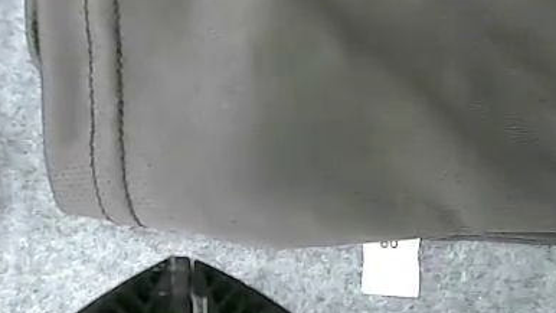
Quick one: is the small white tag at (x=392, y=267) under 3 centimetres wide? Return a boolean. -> true
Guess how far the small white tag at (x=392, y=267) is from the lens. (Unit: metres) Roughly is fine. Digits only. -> 0.18
